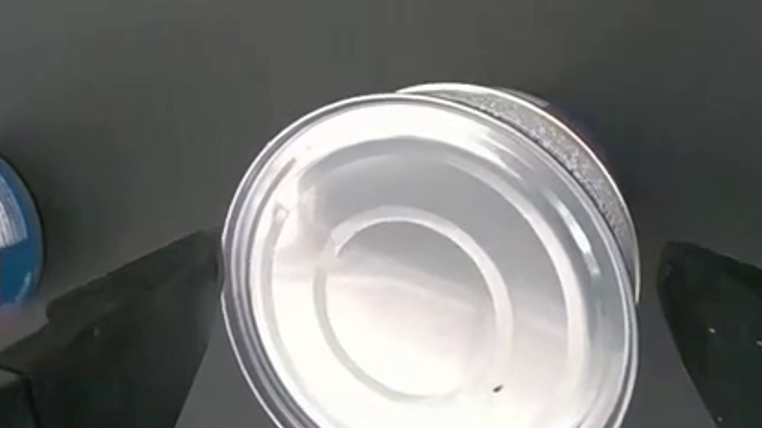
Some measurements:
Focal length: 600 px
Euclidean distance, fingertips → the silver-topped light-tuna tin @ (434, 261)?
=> 0.1 in.
